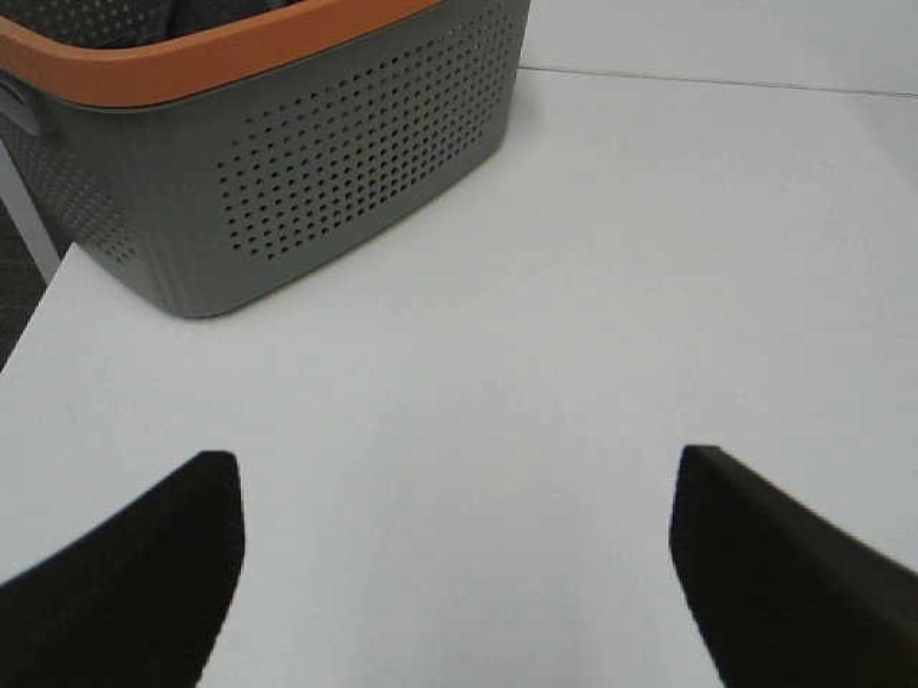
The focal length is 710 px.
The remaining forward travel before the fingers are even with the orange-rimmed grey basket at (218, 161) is 283 mm.
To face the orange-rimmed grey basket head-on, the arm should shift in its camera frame up.
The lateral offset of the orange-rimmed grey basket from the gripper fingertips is 123 mm left.
